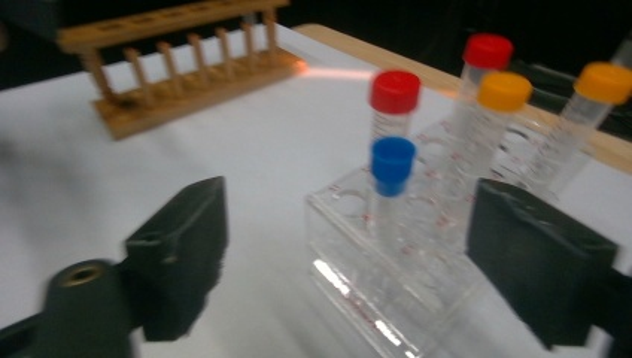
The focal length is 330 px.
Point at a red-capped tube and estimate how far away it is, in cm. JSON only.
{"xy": [395, 93], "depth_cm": 12.8}
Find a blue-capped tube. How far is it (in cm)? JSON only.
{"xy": [391, 169], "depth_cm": 11.4}
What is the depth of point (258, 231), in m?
0.23
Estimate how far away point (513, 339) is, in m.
0.18
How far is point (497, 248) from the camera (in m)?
0.08
